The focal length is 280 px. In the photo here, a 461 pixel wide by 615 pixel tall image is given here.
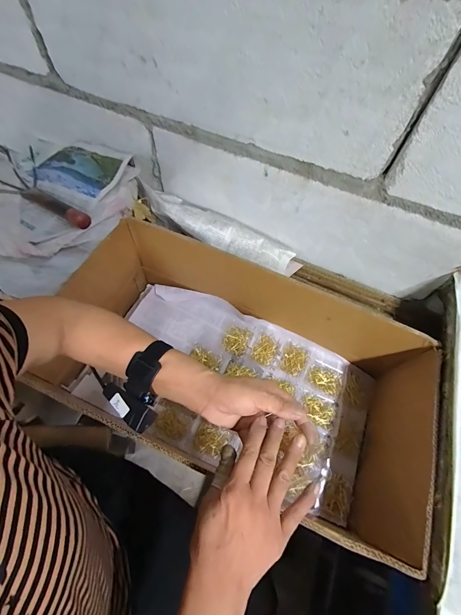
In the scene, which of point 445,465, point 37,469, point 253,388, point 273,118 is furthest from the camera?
point 273,118

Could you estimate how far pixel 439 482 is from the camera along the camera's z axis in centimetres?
35.9

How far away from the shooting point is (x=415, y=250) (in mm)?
491

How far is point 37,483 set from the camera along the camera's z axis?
0.778 feet

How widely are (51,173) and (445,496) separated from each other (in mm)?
837

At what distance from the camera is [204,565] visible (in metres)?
0.25

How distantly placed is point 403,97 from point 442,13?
7.1 centimetres

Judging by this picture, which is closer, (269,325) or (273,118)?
(273,118)

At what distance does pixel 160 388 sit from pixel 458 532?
0.39m

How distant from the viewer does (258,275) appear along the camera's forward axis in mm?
515

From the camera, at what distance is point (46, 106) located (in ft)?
1.97

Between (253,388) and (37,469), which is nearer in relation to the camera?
(37,469)

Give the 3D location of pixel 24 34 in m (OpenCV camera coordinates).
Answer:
(-0.331, -0.438, 0.451)

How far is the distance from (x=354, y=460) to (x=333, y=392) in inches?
5.04

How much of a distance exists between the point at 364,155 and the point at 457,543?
49.6 centimetres

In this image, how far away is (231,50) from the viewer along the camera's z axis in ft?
1.22

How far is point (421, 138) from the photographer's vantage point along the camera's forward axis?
35.9 centimetres

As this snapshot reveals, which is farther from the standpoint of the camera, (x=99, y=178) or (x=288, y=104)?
(x=99, y=178)

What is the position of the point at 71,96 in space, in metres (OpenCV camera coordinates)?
(-0.304, -0.403, 0.537)

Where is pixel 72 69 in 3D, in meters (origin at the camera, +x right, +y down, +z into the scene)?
(-0.295, -0.444, 0.525)

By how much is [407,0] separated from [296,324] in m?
0.48

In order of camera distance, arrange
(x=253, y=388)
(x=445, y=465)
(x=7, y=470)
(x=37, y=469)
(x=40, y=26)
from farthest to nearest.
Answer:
(x=40, y=26), (x=445, y=465), (x=253, y=388), (x=37, y=469), (x=7, y=470)

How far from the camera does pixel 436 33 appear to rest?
0.28 metres
